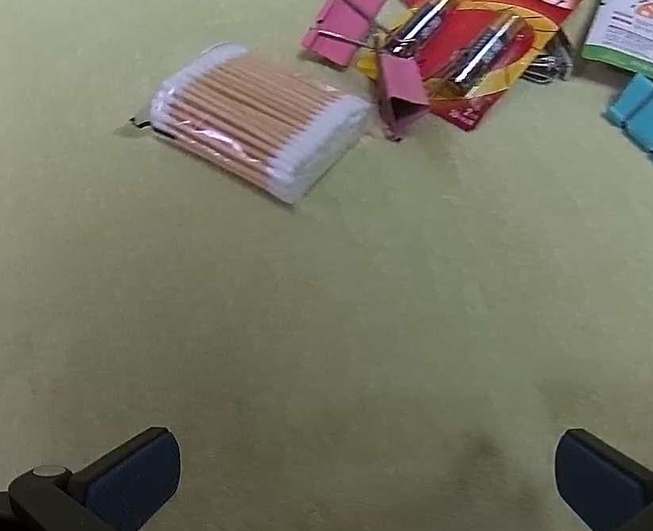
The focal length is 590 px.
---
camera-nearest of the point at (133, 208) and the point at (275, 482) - The point at (275, 482)
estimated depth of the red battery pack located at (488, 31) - 0.239 metres
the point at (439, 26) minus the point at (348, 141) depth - 0.041 metres
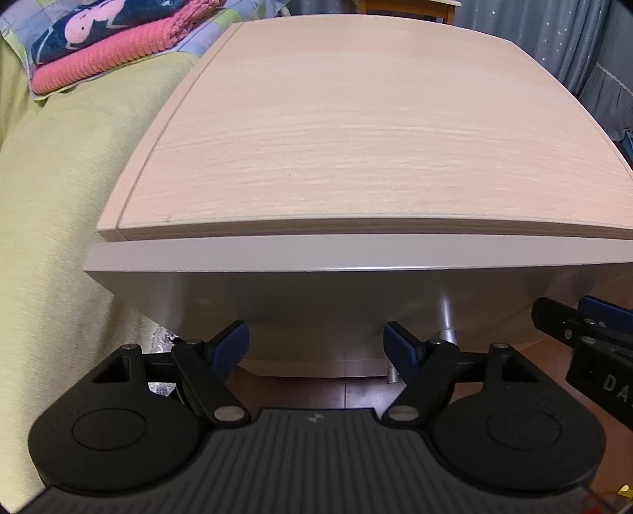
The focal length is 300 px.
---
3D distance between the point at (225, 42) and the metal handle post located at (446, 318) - 0.349 metres
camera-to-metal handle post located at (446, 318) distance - 0.140 metres
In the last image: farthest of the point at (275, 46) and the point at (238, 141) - The point at (275, 46)
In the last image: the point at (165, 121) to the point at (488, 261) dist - 0.218 metres
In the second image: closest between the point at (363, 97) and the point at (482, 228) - The point at (482, 228)
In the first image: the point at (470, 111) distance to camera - 0.232 metres
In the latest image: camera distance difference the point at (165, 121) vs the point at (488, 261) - 0.077 metres
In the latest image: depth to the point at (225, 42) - 0.252 metres
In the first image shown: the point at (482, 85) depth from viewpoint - 0.238 metres
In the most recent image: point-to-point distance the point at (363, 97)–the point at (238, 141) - 0.086 metres
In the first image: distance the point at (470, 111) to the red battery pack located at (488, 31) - 0.041 metres
